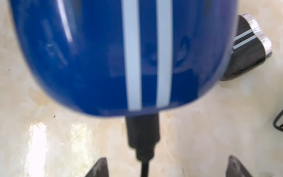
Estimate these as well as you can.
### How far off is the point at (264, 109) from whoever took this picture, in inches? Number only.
8

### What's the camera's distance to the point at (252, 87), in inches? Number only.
8

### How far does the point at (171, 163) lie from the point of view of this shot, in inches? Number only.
8

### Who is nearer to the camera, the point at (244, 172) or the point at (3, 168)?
point at (244, 172)

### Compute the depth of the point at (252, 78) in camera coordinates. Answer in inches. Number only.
8

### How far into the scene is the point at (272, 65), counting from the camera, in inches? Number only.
8

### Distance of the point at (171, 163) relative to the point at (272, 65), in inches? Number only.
6

